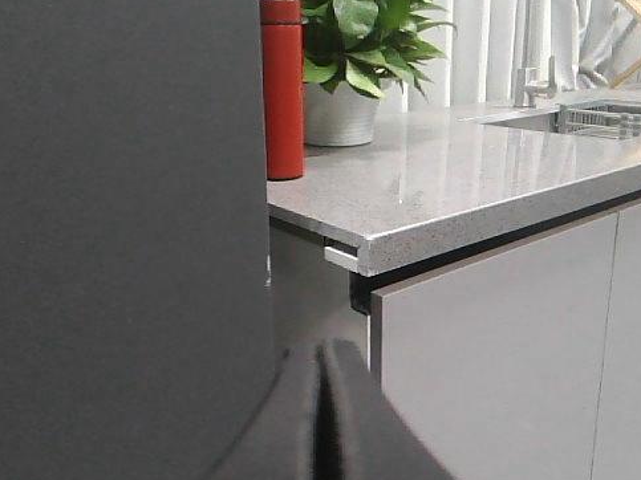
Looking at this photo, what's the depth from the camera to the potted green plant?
95.4 centimeters

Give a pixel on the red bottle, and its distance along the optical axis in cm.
(283, 88), 84.5 centimeters

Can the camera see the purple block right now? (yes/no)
no

